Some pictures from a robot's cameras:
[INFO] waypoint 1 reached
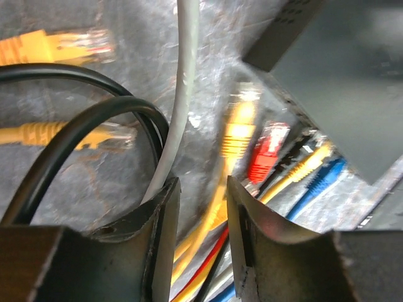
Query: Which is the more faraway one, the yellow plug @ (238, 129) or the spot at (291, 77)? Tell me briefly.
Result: I think the yellow plug @ (238, 129).
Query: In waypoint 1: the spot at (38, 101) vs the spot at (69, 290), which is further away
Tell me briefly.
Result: The spot at (38, 101) is more distant.
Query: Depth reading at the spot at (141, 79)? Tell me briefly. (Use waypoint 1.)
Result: Close to 112 millimeters.
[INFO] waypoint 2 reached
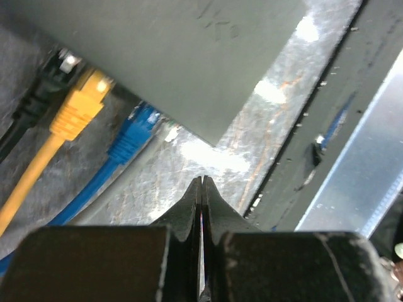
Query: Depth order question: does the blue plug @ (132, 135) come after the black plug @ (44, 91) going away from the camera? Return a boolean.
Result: true
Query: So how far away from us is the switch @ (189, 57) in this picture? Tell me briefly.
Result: 115 millimeters.
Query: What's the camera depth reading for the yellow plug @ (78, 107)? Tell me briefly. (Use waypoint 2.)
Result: 106 millimeters or so.
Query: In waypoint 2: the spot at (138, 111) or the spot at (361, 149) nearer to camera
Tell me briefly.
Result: Looks like the spot at (138, 111).
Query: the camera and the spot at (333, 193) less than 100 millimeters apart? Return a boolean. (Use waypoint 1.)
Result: false
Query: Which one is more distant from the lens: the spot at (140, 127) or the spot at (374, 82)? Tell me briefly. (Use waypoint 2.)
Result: Looks like the spot at (374, 82).
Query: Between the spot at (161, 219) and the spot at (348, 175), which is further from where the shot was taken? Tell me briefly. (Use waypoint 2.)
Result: The spot at (348, 175), it's more distant.
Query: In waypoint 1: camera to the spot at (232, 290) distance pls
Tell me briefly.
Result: About 219 millimeters.
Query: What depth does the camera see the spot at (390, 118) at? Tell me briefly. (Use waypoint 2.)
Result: It's 361 millimeters away.
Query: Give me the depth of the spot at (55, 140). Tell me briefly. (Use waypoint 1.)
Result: It's about 75 millimeters away.
